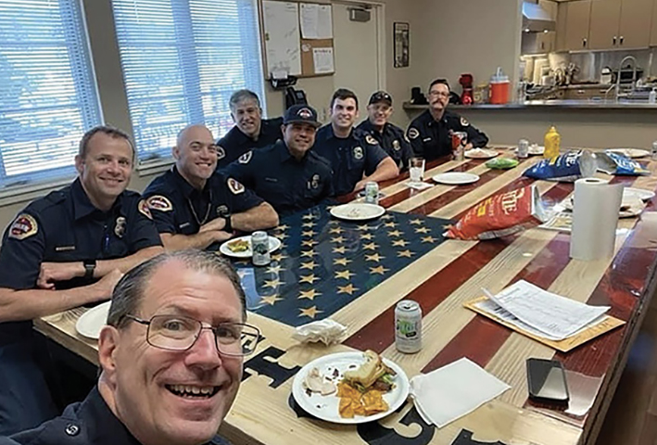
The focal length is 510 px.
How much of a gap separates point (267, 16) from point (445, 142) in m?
1.77

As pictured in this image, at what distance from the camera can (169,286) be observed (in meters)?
0.80

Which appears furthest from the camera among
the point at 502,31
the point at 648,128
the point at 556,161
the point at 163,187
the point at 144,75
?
the point at 502,31

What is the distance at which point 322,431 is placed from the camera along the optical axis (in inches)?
37.9

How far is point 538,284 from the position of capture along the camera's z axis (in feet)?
5.16

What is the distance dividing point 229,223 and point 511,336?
4.42 ft

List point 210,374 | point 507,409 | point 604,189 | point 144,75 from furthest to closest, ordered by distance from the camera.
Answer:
point 144,75 > point 604,189 > point 507,409 > point 210,374

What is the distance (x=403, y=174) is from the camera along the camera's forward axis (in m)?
3.21

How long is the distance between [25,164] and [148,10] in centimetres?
132

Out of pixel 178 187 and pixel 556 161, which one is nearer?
pixel 178 187

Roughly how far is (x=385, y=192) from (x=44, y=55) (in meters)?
2.11

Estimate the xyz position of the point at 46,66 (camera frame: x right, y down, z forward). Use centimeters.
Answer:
(-163, -90, 300)

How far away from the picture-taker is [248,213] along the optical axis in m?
2.28

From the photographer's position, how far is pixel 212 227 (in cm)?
218

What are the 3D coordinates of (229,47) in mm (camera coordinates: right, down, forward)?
(-780, -1373, 4054)

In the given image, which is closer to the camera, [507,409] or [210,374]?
[210,374]

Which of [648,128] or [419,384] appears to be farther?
[648,128]

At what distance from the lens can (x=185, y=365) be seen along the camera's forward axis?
751 millimetres

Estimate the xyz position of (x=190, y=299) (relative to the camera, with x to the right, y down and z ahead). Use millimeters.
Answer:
(-214, 120, 790)

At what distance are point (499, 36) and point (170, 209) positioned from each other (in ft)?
14.9

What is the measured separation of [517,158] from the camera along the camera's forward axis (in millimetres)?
3445

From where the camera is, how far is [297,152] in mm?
2771

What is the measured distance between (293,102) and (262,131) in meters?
0.94
